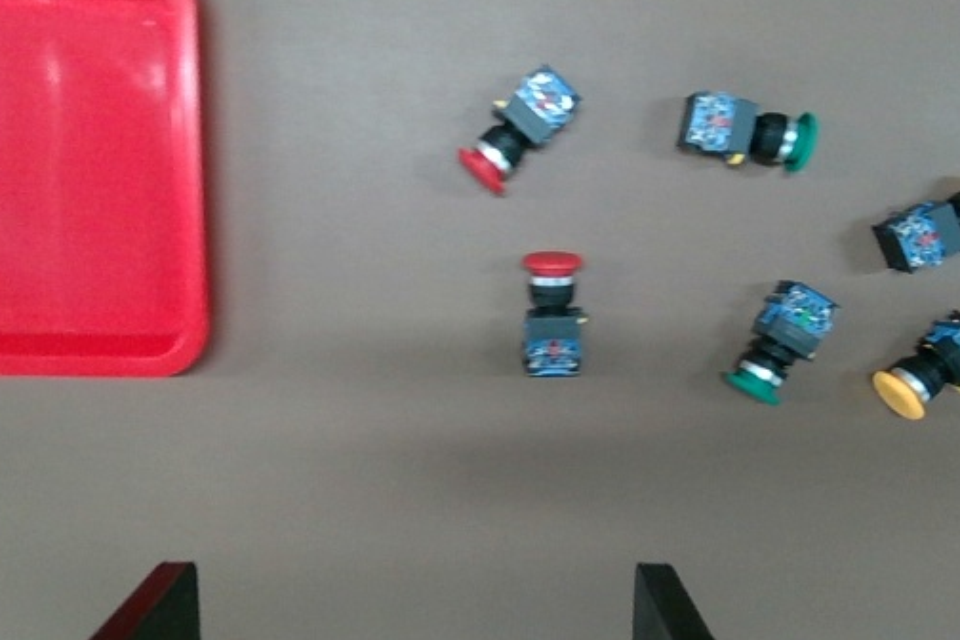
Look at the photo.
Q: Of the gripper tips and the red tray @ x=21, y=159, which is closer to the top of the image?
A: the red tray @ x=21, y=159
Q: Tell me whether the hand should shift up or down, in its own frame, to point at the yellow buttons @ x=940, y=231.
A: up
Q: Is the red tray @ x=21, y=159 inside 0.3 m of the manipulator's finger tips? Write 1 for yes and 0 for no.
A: 0
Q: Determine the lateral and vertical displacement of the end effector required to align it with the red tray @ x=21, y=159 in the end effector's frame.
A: left: 0.279 m, then up: 0.126 m
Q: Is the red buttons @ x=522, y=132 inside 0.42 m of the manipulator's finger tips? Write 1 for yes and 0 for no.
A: 1
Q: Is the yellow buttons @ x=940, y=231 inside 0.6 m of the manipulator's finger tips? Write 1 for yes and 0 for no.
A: 1
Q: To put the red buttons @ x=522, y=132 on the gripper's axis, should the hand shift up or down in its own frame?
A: up
